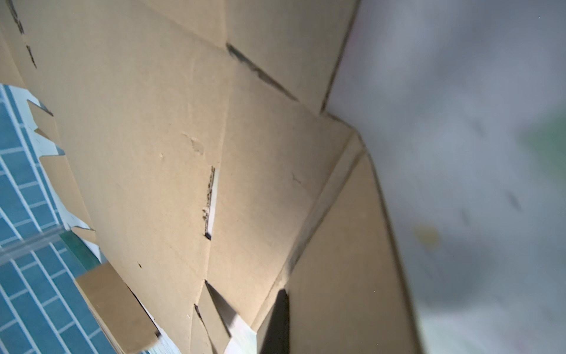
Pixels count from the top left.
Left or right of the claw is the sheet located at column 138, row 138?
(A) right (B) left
B
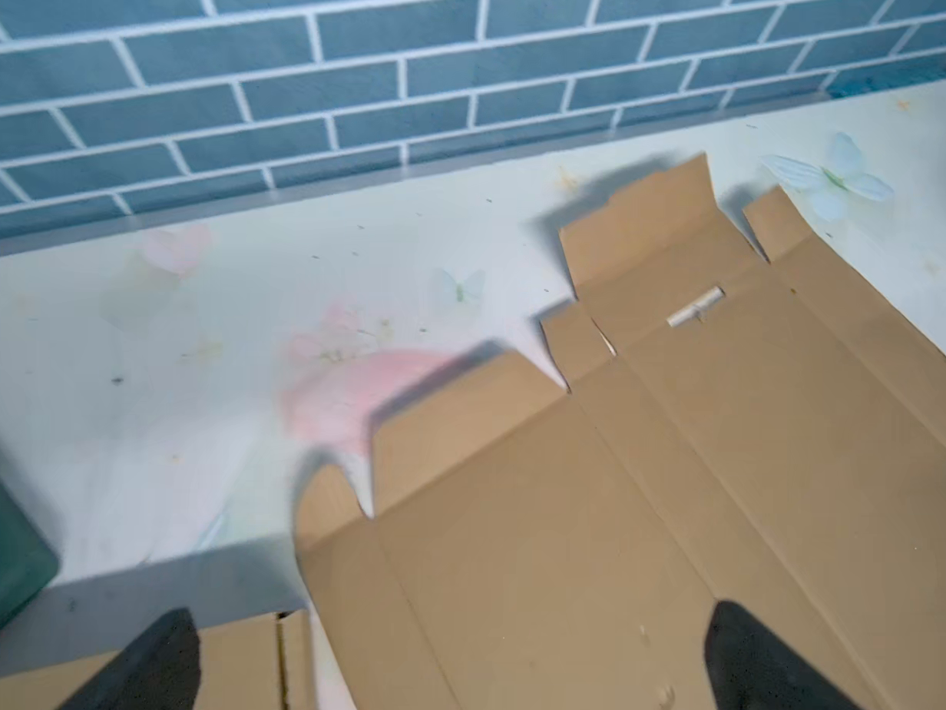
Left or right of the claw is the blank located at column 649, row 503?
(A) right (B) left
A
